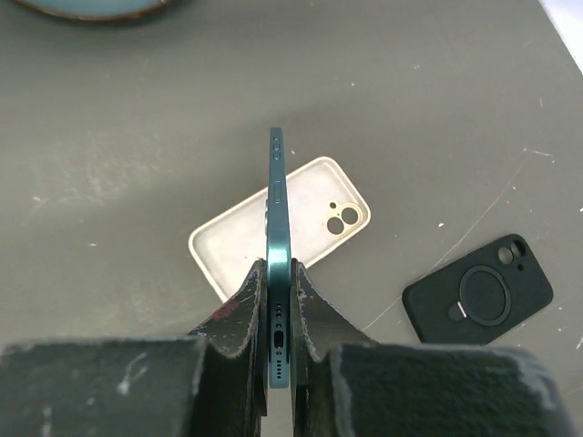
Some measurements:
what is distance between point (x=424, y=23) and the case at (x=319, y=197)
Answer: 268 millimeters.
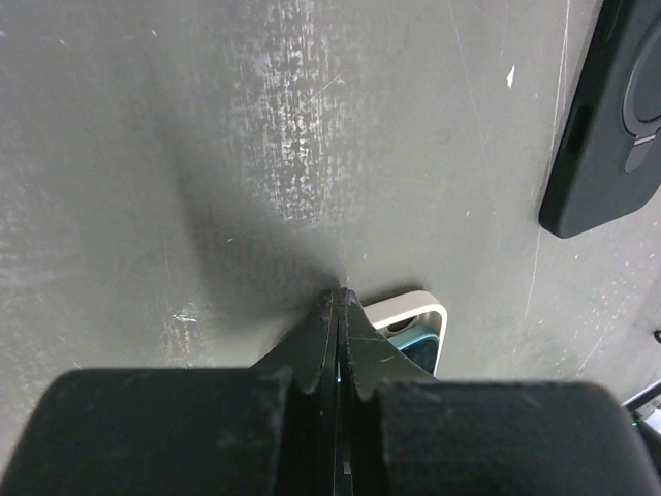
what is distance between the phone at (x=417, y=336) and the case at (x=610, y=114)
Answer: 114 millimeters.
